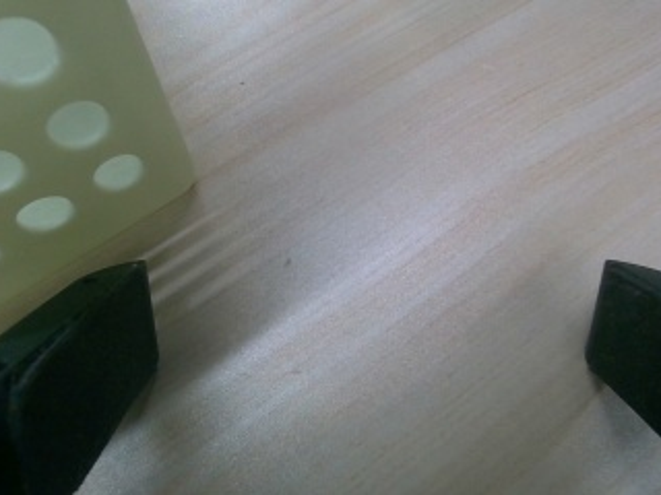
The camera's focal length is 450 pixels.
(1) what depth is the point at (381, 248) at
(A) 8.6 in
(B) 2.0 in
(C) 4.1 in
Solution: (C) 4.1 in
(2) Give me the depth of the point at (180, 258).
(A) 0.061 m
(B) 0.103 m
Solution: (B) 0.103 m
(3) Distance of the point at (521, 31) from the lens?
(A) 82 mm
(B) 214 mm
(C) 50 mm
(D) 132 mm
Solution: (D) 132 mm
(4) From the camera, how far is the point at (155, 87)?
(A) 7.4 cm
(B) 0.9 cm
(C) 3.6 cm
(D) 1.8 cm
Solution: (A) 7.4 cm
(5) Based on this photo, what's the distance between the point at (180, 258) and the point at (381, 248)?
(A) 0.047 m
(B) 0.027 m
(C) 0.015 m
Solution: (A) 0.047 m
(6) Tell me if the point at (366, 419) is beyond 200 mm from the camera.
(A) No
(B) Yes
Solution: (A) No
